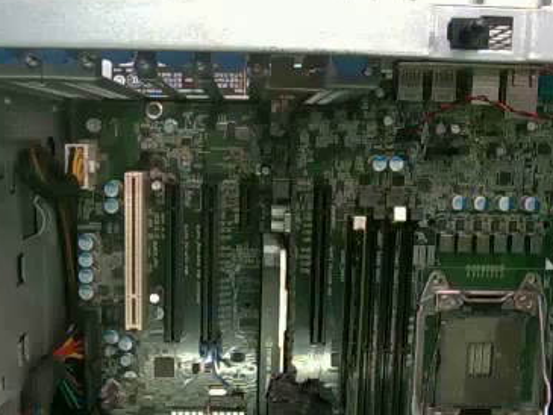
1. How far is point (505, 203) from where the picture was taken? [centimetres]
22.1
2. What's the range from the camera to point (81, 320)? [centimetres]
21.5
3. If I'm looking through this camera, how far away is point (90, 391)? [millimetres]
214
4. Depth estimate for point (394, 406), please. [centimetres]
22.4
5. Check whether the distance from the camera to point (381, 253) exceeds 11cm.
yep
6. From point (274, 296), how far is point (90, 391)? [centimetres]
7.5
